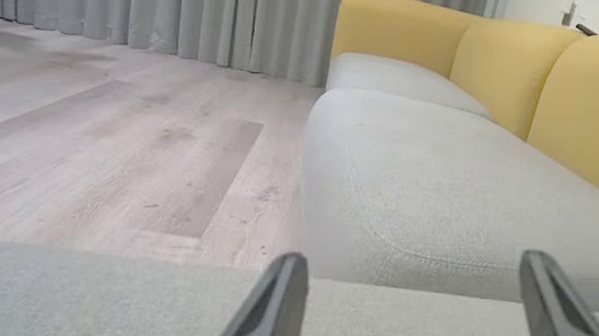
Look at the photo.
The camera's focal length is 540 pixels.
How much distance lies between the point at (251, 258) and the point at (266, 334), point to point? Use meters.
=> approx 1.155 meters
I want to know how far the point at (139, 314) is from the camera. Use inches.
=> 13.4 inches, roughly.
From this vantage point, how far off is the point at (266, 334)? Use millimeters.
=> Looks like 84 millimeters.
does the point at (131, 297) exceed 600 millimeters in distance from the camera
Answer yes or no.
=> no
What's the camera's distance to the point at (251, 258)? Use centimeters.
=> 122.2 centimeters.
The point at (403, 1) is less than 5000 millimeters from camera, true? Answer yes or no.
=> yes
